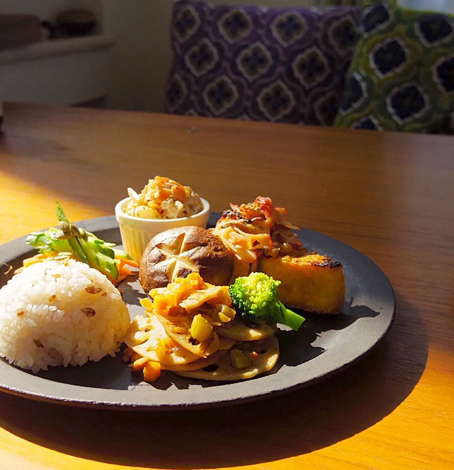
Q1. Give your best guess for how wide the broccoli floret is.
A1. 2.8 cm.

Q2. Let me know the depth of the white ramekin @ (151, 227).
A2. 64.0 cm.

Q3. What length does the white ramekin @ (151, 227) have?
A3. 6.3 cm.

